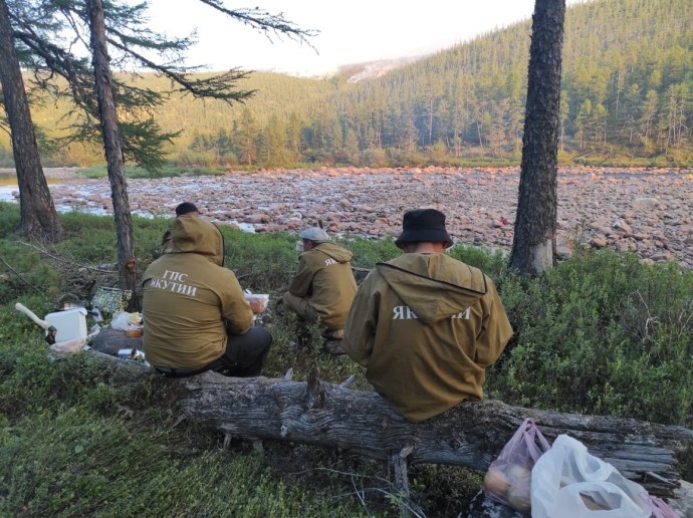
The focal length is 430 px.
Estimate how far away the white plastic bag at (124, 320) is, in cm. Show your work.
Opposite edges: (110, 321), (142, 320)
Physical size ~ 35.3 cm
Size in pixels = sqrt((142 - 110)**2 + (321 - 320)**2) = 32 px
Depth = focal length * physical size / size in pixels = 430 * 35.3 / 32 = 474.3 cm
